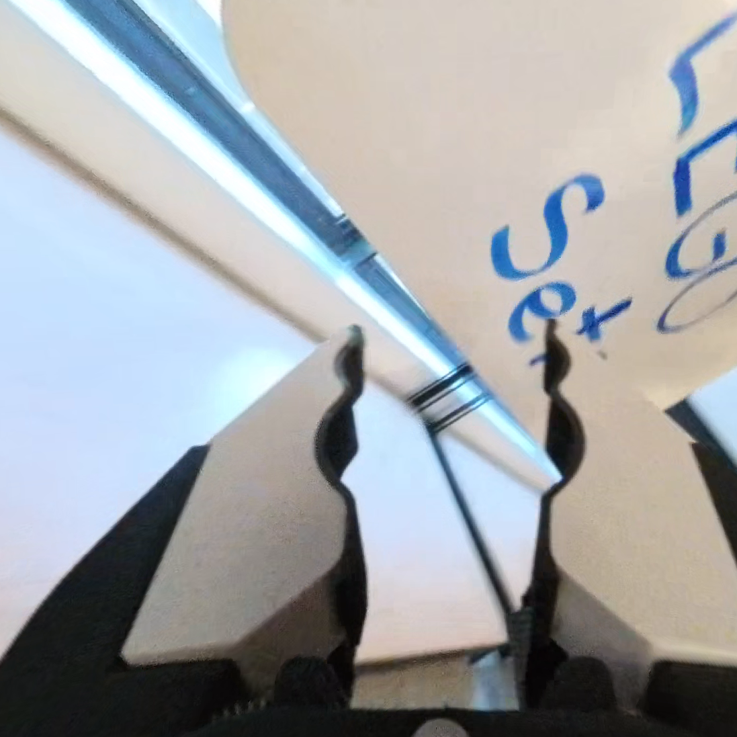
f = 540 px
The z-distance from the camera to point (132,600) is 74 mm.
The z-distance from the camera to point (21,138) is 688 mm.
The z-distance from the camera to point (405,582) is 827 mm.
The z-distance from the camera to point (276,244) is 925 mm.
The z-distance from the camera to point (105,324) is 618 mm.
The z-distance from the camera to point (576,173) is 149 mm.
